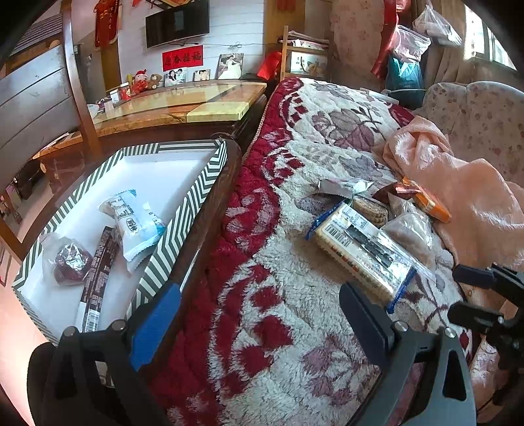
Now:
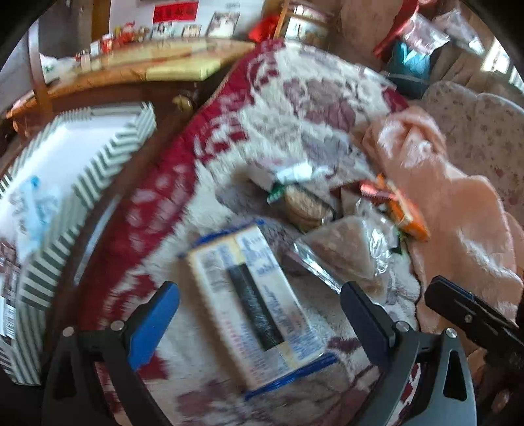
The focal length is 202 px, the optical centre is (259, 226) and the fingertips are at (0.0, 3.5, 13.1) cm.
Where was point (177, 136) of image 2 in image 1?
[241, 167]
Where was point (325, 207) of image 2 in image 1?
[382, 207]
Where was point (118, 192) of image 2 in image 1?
[216, 209]
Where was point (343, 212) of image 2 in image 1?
[393, 210]
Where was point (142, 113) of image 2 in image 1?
[220, 146]
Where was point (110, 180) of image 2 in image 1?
[206, 199]
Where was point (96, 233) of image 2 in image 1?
[202, 240]
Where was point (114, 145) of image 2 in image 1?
[208, 170]
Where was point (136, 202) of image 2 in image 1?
[232, 216]
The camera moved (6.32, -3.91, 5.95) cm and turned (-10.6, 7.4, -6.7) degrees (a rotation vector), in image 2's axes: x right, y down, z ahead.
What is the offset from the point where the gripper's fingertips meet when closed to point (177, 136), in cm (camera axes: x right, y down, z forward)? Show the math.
Same point in image 1: (241, 167)
Lens distortion: too large to triangulate
Estimated depth ≈ 25.5 cm
Right of the camera ≈ -12.0 cm
Down from the camera ≈ -13.1 cm
From the fingertips = (right, down, depth) - fingertips = (-12.0, -13.1, 25.5) - (0.0, 3.5, 13.1) = (-12.0, -16.6, 12.4) cm
Between the fingers? no
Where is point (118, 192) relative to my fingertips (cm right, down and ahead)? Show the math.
Same point in image 1: (216, 209)
Lens distortion: too large to triangulate
Estimated depth ≈ 16.5 cm
Right of the camera ≈ -14.2 cm
Down from the camera ≈ -3.4 cm
From the fingertips = (right, down, depth) - fingertips = (-14.2, -3.4, 16.5) - (0.0, 3.5, 13.1) = (-14.2, -6.9, 3.4) cm
Between the fingers? no
